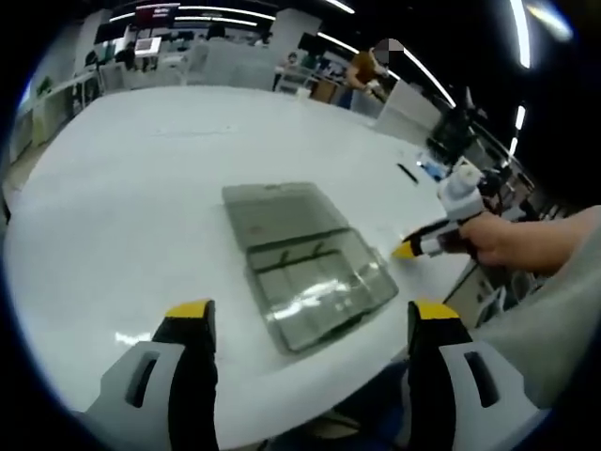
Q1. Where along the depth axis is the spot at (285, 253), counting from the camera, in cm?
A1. 24.4

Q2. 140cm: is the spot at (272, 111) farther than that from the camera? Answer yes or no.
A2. No.

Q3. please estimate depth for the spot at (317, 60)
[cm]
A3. 283.8

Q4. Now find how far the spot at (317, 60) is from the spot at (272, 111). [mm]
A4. 3319

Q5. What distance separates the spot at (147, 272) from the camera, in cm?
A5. 17.6

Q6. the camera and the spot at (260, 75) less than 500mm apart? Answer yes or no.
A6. No.

